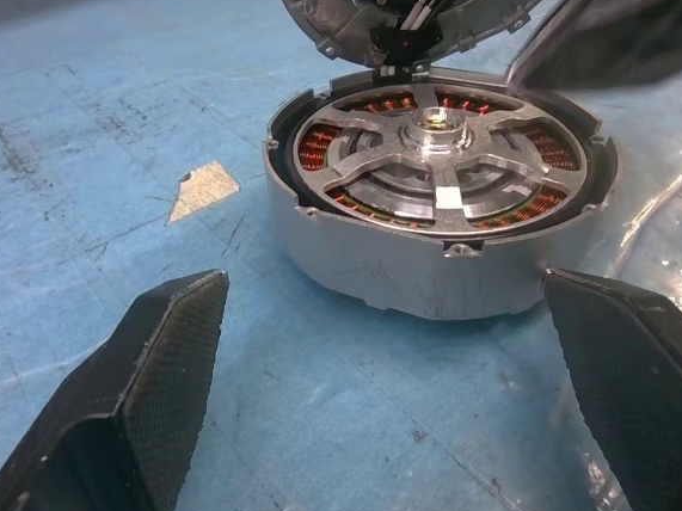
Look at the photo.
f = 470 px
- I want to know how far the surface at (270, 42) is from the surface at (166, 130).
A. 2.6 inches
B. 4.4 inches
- B.
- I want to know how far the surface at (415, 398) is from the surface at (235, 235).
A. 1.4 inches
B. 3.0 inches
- B.
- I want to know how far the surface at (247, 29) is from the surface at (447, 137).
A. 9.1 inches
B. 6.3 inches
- A.
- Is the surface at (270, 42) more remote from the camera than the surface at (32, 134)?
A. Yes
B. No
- A.
